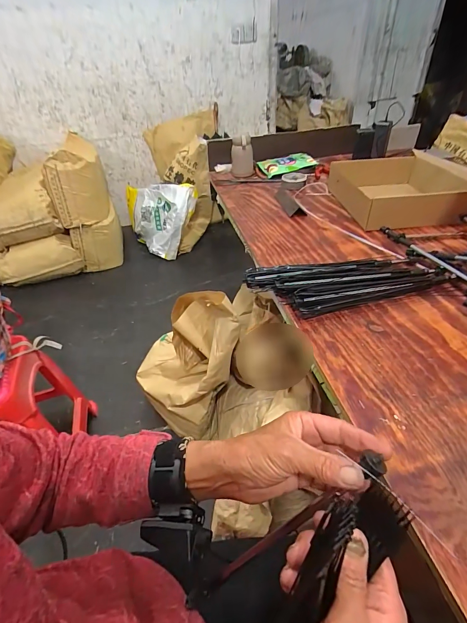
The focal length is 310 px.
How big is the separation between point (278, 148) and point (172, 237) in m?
1.217

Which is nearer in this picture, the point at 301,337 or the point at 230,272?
the point at 301,337

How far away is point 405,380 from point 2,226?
2.636 m

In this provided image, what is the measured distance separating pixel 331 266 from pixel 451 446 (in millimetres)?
352

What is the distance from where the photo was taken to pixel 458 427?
36.5cm

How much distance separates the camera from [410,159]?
3.315ft

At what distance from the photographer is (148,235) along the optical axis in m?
2.660

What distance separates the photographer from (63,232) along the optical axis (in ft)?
7.411

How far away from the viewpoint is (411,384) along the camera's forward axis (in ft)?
1.363

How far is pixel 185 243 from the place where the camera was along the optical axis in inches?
104.93

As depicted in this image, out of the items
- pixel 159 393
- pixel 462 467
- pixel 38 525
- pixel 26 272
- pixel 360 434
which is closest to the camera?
pixel 360 434

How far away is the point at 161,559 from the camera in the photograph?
43.5 cm

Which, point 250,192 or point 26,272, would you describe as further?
point 26,272

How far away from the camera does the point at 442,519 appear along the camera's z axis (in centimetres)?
29.4

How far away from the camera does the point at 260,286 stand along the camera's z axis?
600mm

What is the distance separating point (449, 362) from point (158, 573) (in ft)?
1.621

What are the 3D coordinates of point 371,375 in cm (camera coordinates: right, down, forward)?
(19.3, 8.9, 43.1)

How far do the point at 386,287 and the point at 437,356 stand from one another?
162mm

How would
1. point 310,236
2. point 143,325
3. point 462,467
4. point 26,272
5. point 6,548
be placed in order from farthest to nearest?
point 26,272
point 143,325
point 310,236
point 462,467
point 6,548

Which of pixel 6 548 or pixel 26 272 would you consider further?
pixel 26 272

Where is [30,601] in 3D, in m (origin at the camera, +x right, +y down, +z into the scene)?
(-0.148, 0.211, 0.224)

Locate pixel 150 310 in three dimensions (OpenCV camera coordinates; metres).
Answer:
(-0.529, -0.009, 1.967)

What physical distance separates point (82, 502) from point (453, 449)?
15.75 inches
